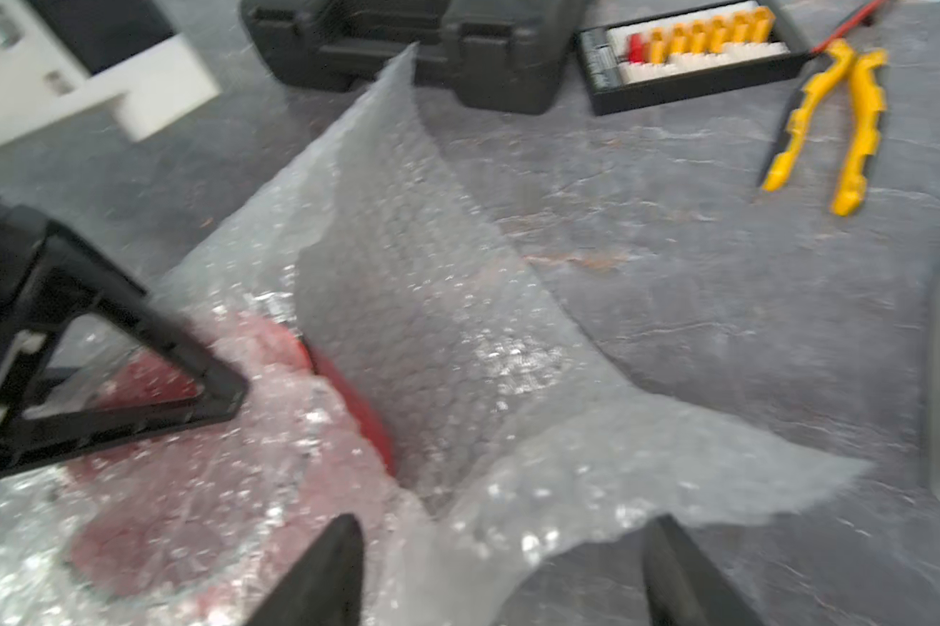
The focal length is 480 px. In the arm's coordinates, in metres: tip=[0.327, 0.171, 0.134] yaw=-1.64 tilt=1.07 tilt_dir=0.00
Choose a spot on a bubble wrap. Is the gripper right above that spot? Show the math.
Bubble wrap: pixel (28, 621)
Spot straight below the gripper: (544, 597)
Error right in the picture: about -0.159 m
Error up in the picture: about -0.011 m
Picture right, in the arm's axes = (cos(yaw), sin(yaw)) = (cos(-1.64), sin(-1.64)) = (-0.069, -0.998)
Picture up, in the arm's axes = (-sin(yaw), cos(yaw)) = (0.998, -0.069)
Move = error right * picture right + error up * picture up = -0.159 * (-0.069, -0.998) + (-0.011) * (0.998, -0.069) = (0.000, 0.159) m
Goal = tip + move = (0.327, 0.171) + (0.000, 0.159) = (0.327, 0.330) m
Length of the move = sqrt(0.000^2 + 0.159^2) = 0.159 m
Lined up (within 0.02 m)? 0.159 >= 0.02, so no
